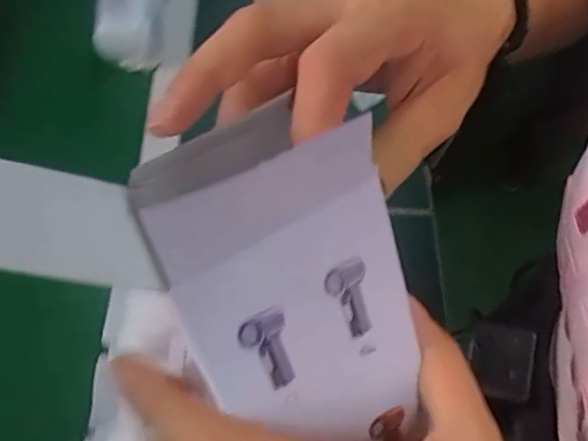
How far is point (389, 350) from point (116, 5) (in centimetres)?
63.2

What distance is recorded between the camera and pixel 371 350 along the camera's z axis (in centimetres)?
19.5

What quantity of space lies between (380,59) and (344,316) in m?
0.087

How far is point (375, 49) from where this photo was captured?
0.629ft

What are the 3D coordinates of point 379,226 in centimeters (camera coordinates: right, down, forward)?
(2.5, 0.2, 17.0)

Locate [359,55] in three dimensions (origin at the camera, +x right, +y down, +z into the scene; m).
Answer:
(0.022, -0.054, 0.189)

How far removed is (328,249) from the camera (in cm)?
16.8

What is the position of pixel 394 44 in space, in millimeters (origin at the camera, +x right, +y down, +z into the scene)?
(34, -60, 196)

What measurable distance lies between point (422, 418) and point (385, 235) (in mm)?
88

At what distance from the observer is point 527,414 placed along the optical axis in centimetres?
37.8

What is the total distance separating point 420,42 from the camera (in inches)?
8.02

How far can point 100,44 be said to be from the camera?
2.298ft

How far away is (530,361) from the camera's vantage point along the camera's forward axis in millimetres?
400

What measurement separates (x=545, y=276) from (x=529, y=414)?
131 millimetres

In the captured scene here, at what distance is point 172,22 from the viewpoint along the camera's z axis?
0.780m

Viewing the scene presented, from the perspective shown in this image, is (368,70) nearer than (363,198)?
No

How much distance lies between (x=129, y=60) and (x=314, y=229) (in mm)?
635

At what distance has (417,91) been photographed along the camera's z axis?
222 millimetres
